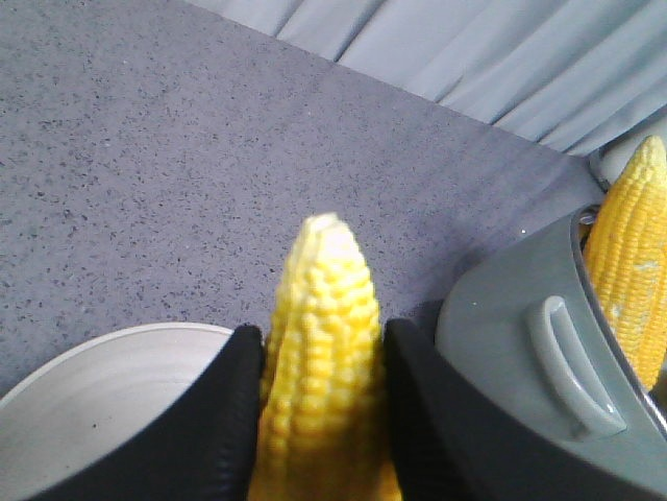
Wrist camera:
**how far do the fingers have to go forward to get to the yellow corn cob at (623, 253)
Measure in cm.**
20.0 centimeters

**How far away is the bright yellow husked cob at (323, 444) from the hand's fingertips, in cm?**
2.3 centimeters

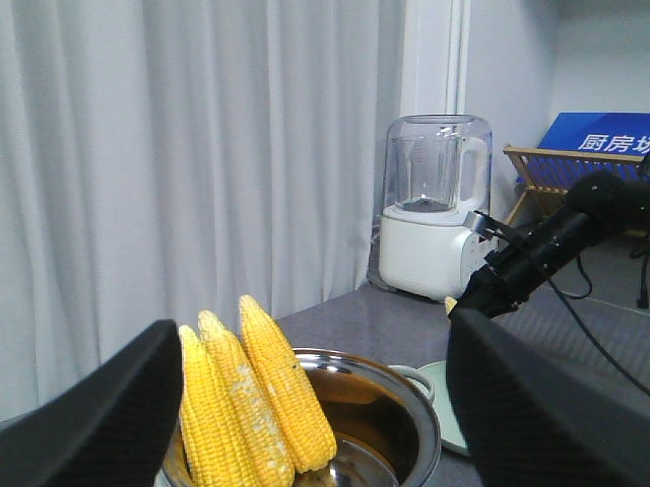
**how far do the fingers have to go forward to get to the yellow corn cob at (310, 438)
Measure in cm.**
26.5 centimeters

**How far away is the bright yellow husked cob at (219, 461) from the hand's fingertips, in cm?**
34.1 centimeters

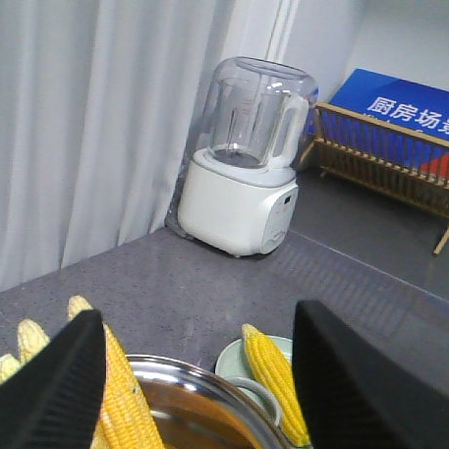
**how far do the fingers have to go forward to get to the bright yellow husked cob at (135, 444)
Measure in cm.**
20.6 centimeters

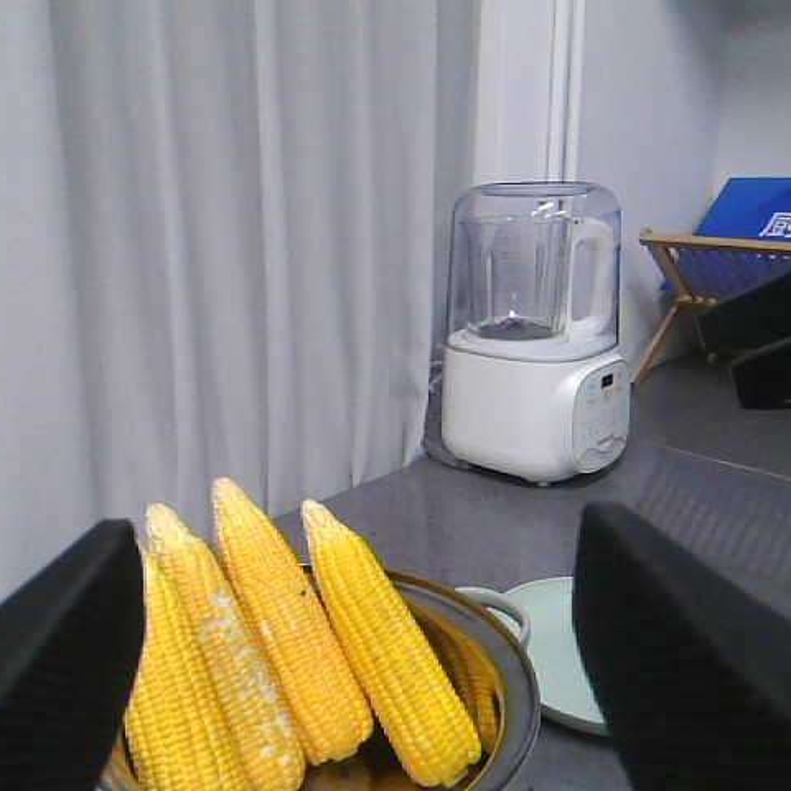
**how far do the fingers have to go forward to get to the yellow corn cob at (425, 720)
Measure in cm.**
25.7 centimeters

